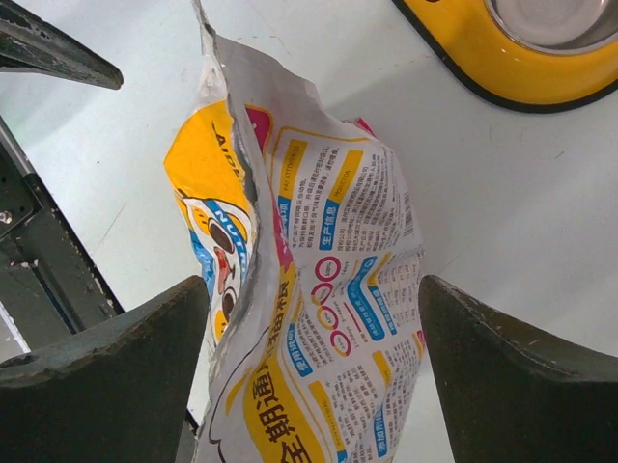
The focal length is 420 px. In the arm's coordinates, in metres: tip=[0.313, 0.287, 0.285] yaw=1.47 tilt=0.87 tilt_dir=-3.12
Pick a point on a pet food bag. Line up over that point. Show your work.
Pet food bag: pixel (293, 198)
Where the gripper would land: (341, 255)
Offset right in the image ≈ -0.027 m
Offset up in the image ≈ 0.036 m
Image right, in the arm's axes = (cos(yaw), sin(yaw)) = (cos(1.47), sin(1.47)) = (0.101, 0.995)
Image up, in the arm's axes = (-sin(yaw), cos(yaw)) = (-0.995, 0.101)
Move = offset right × image right + offset up × image up = -0.027 × (0.101, 0.995) + 0.036 × (-0.995, 0.101) = (-0.039, -0.023) m
Goal = tip + move = (0.313, 0.287) + (-0.039, -0.023) = (0.274, 0.264) m
Length of the move = √((-0.039)² + (-0.023)²) = 0.045 m
Lined up before moving (within 0.02 m)? 0.045 ≥ 0.02, so no
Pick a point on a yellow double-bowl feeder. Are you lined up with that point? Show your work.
Yellow double-bowl feeder: pixel (540, 53)
Where the gripper would land: (341, 255)
Offset right in the image ≈ 0.160 m
Offset up in the image ≈ 0.163 m
Image right, in the arm's axes = (cos(yaw), sin(yaw)) = (cos(1.47), sin(1.47)) = (0.101, 0.995)
Image up, in the arm's axes = (-sin(yaw), cos(yaw)) = (-0.995, 0.101)
Move = offset right × image right + offset up × image up = 0.160 × (0.101, 0.995) + 0.163 × (-0.995, 0.101) = (-0.146, 0.176) m
Goal = tip + move = (0.313, 0.287) + (-0.146, 0.176) = (0.167, 0.463) m
Length of the move = √((-0.146)² + 0.176²) = 0.229 m
Lined up (within 0.02 m)? 0.229 ≥ 0.02, so no
